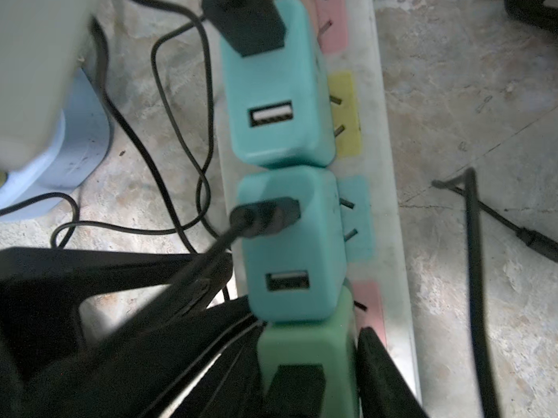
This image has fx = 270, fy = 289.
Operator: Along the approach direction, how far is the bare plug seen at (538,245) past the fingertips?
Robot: 0.043 metres
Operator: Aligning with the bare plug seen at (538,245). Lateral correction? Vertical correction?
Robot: right 0.110 metres; up 0.009 metres
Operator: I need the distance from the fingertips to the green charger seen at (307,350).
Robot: 0.024 metres
